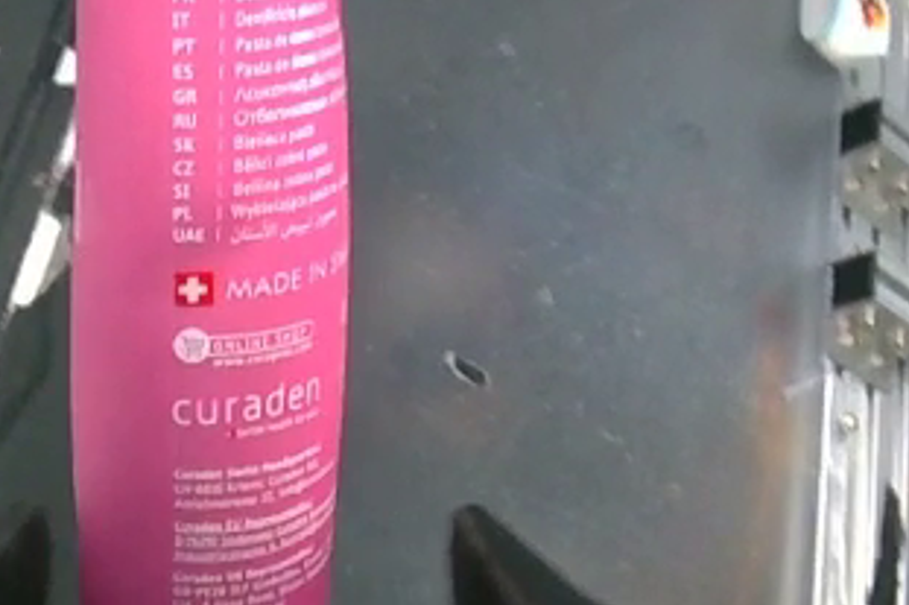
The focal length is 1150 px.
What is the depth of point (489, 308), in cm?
51.9
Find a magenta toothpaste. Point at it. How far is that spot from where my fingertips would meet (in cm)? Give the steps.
Where the fingertips would meet: at (247, 530), depth ≈ 14.9 cm
Magenta toothpaste: at (208, 27), depth ≈ 9.8 cm
Forward = object depth − fingertip depth = 9.8 − 14.9 = -5.1 cm
Right of the fingertips ≈ -0.1 cm
Down from the fingertips ≈ -4.9 cm
Total distance = √(forward² + right² + down²) = √((-5.1)² + (-0.1)² + (-4.9)²) = 7.1 cm
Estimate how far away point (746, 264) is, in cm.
63.2
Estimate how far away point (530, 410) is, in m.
0.520
